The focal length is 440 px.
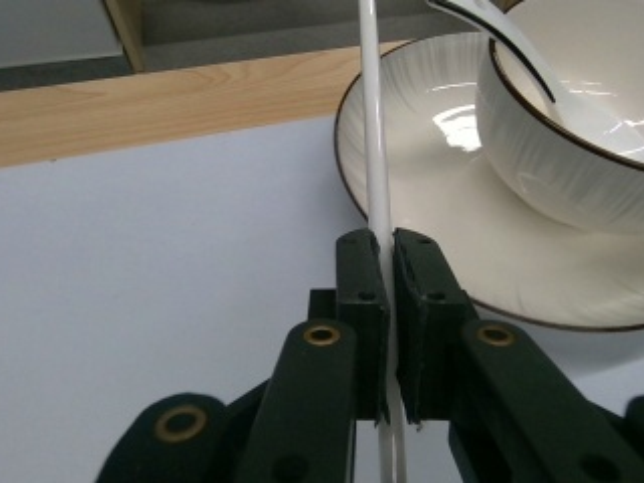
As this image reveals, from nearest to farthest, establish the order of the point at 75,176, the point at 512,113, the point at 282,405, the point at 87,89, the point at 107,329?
the point at 282,405
the point at 512,113
the point at 107,329
the point at 75,176
the point at 87,89

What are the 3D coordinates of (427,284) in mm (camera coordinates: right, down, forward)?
(19, 8, 79)

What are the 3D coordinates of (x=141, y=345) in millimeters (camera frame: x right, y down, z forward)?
(-69, 40, 169)

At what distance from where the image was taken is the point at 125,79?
297 mm

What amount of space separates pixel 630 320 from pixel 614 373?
28 mm

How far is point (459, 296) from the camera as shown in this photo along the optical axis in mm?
76

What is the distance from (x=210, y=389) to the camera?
0.159 meters

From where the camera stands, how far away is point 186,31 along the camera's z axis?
1411 mm

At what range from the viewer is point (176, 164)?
22.3 cm

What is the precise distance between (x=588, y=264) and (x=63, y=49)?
1387 millimetres

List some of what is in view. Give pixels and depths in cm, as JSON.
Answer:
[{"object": "plate", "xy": [534, 292], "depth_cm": 17.1}, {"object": "white chopstick", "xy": [373, 151], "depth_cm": 13.2}]

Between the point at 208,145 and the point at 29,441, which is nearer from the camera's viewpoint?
the point at 29,441

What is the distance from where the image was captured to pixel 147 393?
15.9 cm

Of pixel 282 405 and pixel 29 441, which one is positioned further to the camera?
pixel 29 441

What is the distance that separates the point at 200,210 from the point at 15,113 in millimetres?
165

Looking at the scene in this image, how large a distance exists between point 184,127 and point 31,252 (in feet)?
0.378

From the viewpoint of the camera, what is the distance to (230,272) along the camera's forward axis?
0.187 m

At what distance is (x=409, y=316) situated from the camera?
8.1 cm
